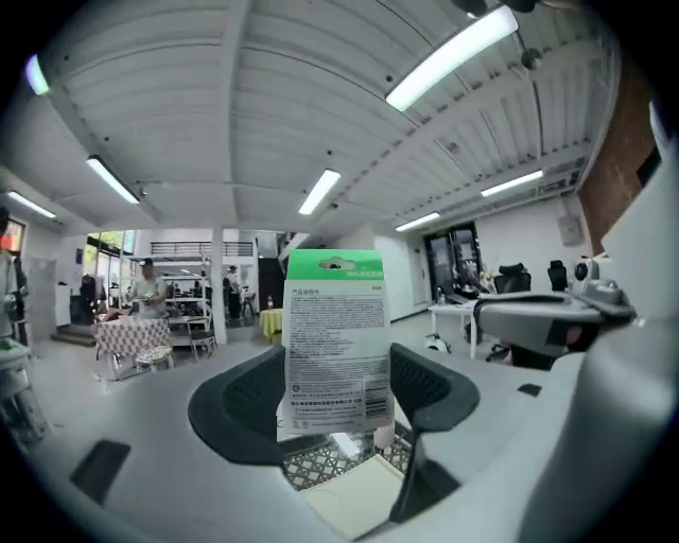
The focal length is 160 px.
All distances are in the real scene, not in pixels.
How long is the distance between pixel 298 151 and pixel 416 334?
12.199ft

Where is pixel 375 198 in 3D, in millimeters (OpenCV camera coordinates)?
(763, -1519, 3199)

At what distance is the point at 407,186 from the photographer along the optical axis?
275.9cm

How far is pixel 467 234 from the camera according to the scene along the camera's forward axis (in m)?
4.056

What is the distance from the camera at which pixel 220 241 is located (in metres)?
3.100

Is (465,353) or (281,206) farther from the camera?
(281,206)

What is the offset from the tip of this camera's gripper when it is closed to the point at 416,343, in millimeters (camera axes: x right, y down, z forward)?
(1343, 1219, 2402)

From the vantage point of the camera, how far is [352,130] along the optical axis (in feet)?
5.043

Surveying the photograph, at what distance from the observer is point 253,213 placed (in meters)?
3.305

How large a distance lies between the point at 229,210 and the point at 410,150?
3332 millimetres

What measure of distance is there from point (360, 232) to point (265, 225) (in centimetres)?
252.1

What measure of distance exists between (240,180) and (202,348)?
3.104 metres

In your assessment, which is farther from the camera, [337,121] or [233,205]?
[233,205]

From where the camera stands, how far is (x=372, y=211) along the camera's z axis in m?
3.603

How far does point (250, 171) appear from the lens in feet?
6.558

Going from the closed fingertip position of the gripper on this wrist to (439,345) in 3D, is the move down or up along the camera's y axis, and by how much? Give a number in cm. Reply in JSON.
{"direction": "down", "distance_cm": 79.5}

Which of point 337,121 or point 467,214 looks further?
point 467,214

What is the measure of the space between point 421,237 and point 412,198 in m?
2.141

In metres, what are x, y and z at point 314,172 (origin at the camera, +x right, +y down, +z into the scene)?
(-0.378, -1.526, 2.258)

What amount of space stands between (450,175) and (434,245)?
9.330ft

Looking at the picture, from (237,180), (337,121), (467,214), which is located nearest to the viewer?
(337,121)

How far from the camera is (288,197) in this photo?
2.906m

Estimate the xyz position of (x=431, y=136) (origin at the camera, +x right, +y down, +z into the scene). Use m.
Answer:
(1.078, -1.571, 1.399)

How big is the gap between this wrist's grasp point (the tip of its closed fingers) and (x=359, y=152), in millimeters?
2451

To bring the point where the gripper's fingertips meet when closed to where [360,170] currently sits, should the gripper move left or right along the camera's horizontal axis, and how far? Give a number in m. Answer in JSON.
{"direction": "right", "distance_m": 0.326}

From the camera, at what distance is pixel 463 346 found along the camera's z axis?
78.89 inches

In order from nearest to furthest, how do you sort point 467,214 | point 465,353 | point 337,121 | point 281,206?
1. point 337,121
2. point 465,353
3. point 281,206
4. point 467,214
